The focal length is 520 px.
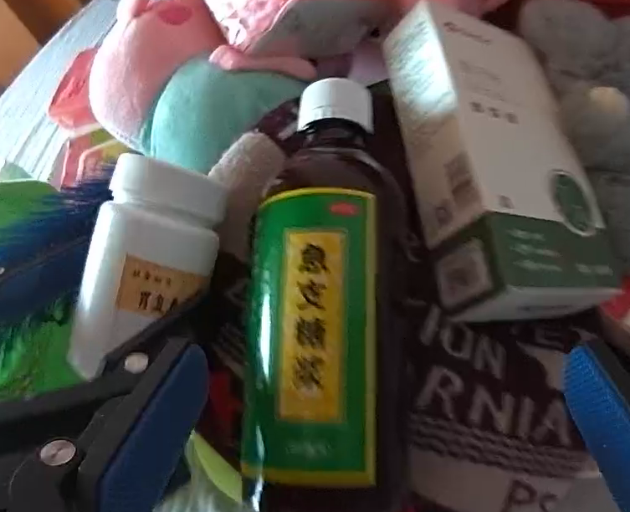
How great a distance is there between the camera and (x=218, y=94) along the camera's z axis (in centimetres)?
22.3

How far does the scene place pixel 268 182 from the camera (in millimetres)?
183

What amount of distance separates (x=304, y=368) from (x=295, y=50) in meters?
0.157

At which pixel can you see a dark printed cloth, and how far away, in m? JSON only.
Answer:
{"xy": [480, 427], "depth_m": 0.170}

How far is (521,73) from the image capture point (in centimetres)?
21.5

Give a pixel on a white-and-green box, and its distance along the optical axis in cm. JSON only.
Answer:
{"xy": [489, 159], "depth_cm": 18.0}

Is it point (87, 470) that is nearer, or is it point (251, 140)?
point (87, 470)

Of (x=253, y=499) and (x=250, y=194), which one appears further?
(x=250, y=194)

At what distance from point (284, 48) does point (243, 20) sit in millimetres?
24

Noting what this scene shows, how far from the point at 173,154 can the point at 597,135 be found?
0.194m

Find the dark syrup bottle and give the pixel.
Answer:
[321, 301]

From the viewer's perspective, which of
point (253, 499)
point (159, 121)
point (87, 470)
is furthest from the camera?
point (159, 121)

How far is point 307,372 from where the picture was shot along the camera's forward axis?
0.467 ft

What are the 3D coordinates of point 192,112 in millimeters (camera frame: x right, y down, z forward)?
(-57, -63, 224)

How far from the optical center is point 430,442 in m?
0.167

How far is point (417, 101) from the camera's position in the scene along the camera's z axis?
0.203 m

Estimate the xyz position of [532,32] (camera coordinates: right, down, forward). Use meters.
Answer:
(0.108, -0.113, 0.226)

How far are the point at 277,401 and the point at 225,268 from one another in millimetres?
71

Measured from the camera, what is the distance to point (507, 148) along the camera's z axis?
0.187 meters

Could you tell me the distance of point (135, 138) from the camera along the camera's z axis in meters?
0.254
